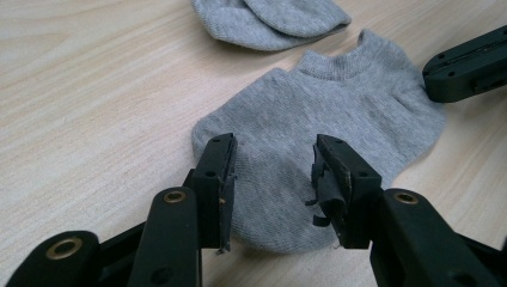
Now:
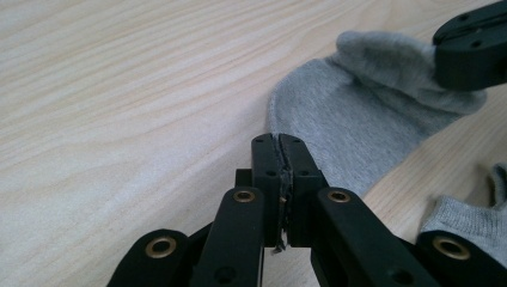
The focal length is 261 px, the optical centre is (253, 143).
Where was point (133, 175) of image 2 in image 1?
[61, 43]
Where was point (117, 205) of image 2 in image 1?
[45, 63]
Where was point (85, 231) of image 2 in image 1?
[12, 80]
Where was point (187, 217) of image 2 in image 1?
[110, 73]
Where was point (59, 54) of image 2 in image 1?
out of view
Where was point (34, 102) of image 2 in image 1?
out of view
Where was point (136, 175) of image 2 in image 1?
[64, 43]
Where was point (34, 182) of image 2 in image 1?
out of view
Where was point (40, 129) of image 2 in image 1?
out of view
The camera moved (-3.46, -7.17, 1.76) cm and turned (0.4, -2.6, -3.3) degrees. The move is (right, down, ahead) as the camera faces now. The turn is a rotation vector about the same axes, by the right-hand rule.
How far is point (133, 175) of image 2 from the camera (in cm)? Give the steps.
Same point in image 1: (61, 43)
Lens distortion: small
With the camera's turn undone = (61, 43) rotated by (-0.4, 2.6, 3.3) degrees = (85, 38)
Parallax in y = 38 - 175 = -137 px
Pixels from centre = 38 - 143 = -105 px
Depth = (focal length * move down - pixels from centre * move ahead) / parallax = (261 * (-7.17) - (-105) * 1.76) / (-137) = (-1871.37 - (-184.8)) / (-137) = -1686.57 / (-137) = 12.3 cm
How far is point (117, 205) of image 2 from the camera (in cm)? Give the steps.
Same point in image 1: (45, 63)
Lens distortion: small
With the camera's turn undone = (45, 63) rotated by (-0.4, 2.6, 3.3) degrees = (69, 57)
Parallax in y = 57 - 205 = -148 px
Pixels from centre = 57 - 143 = -86 px
Depth = (focal length * move down - pixels from centre * move ahead) / parallax = (261 * (-7.17) - (-86) * 1.76) / (-148) = (-1871.37 - (-151.36)) / (-148) = -1720.01 / (-148) = 11.6 cm
